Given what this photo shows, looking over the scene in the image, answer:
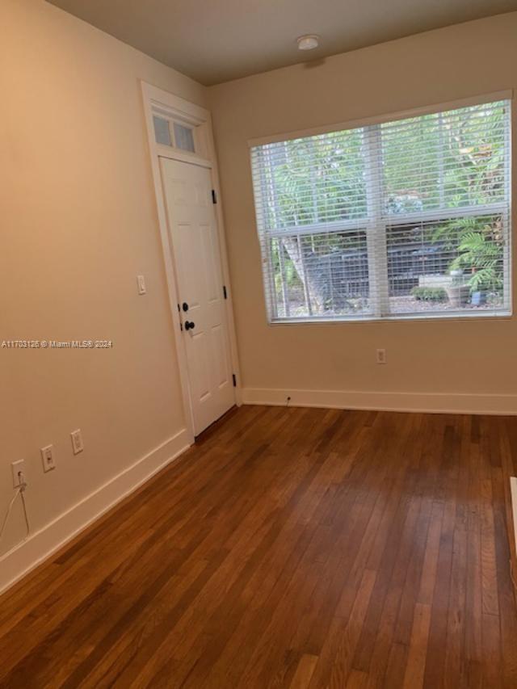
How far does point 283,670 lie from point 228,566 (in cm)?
61

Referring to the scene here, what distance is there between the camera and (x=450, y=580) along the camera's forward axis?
6.35ft

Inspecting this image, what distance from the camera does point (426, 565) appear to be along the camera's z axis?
204 centimetres

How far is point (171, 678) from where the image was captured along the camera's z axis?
1598 mm

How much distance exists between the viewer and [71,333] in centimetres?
254

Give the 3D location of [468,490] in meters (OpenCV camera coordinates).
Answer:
(1.13, 0.79, 2.58)

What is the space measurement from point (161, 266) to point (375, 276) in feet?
5.37

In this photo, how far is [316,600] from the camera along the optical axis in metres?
1.90

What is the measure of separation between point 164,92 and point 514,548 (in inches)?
134

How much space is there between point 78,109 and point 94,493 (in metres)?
2.12

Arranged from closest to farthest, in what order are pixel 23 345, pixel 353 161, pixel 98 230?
pixel 23 345, pixel 98 230, pixel 353 161

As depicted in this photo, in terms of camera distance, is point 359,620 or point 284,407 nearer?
point 359,620

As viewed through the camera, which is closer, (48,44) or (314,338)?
(48,44)

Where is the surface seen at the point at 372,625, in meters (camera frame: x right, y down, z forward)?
(0.42, 1.03, 1.75)

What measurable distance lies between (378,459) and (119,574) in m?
1.67

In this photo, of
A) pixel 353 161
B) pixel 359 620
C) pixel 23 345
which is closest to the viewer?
pixel 359 620

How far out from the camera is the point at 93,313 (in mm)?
2691

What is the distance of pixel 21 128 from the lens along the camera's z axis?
227 centimetres

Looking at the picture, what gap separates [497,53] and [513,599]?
3225 mm

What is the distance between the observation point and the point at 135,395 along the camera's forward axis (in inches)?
119

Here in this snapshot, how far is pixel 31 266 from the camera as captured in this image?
90.7 inches

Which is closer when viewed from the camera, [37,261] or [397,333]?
[37,261]

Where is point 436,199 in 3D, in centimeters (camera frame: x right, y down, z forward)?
(129, -105, 346)
